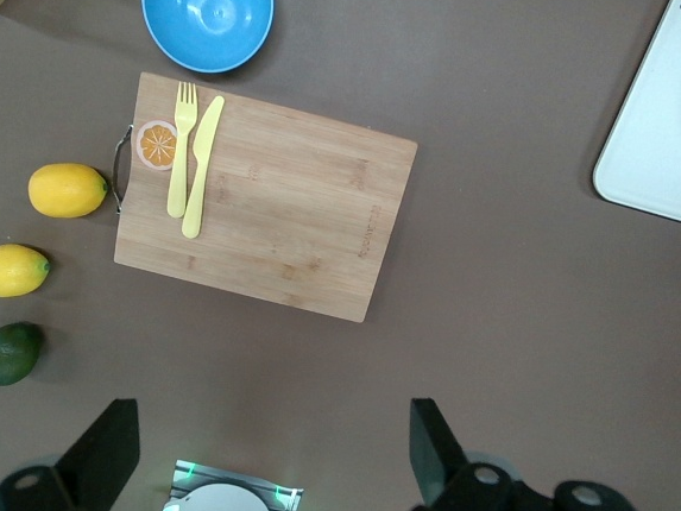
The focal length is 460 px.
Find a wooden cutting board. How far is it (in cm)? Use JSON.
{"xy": [304, 188], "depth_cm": 55.4}
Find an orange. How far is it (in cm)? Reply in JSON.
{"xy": [156, 137], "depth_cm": 53.9}
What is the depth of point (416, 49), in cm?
52.2
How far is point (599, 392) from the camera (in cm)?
62.6
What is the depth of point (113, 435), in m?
0.131
